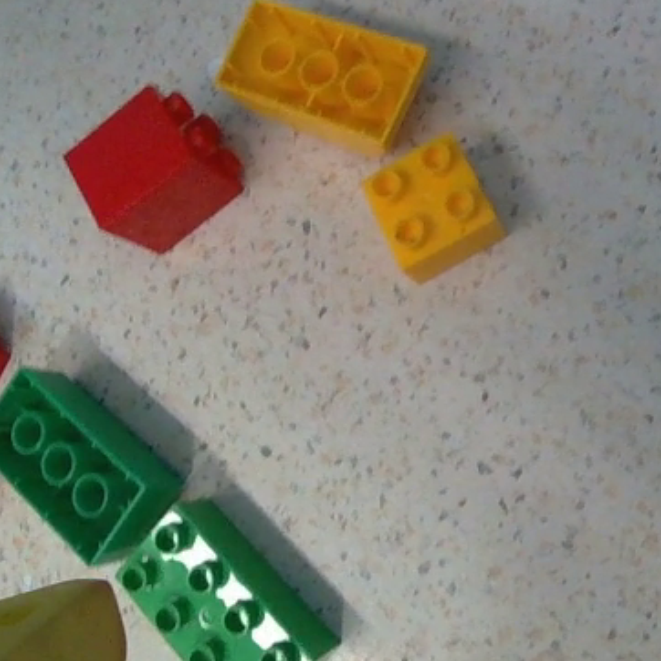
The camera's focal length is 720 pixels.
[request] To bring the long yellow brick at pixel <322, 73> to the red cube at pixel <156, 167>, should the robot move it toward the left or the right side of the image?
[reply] left
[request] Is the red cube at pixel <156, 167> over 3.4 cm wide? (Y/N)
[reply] Y
